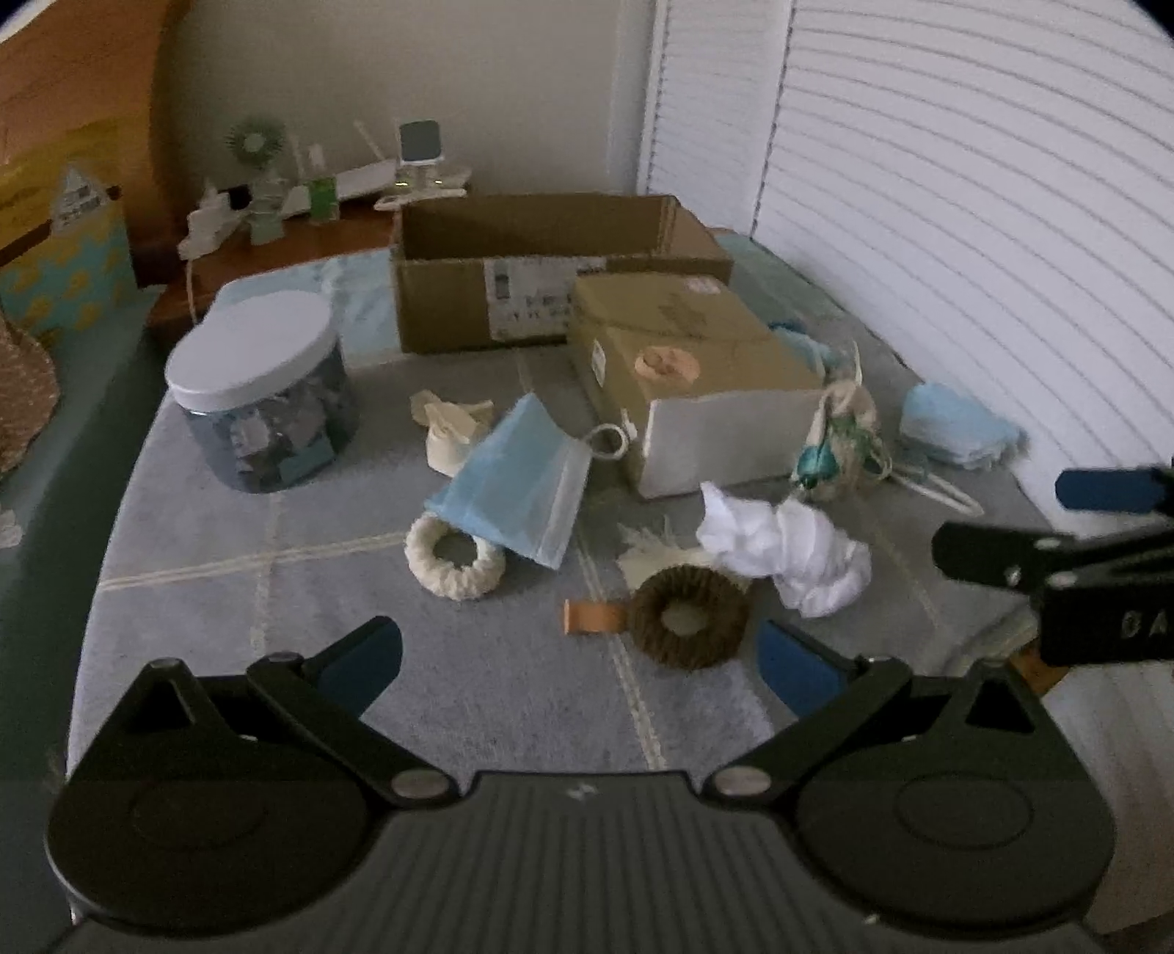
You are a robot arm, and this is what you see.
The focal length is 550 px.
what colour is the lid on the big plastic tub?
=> white
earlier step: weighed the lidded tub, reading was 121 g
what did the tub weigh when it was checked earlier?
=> 121 g
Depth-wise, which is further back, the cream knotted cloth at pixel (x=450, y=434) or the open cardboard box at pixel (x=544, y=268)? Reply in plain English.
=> It would be the open cardboard box.
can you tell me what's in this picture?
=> a black gripper faces a table with a grey cloth on it, holding two cardboard boxes, a lidded plastic tub, some hair ties and blue face masks, with a white slatted shutter on the right.
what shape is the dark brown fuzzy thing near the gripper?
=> a ring, like a donut
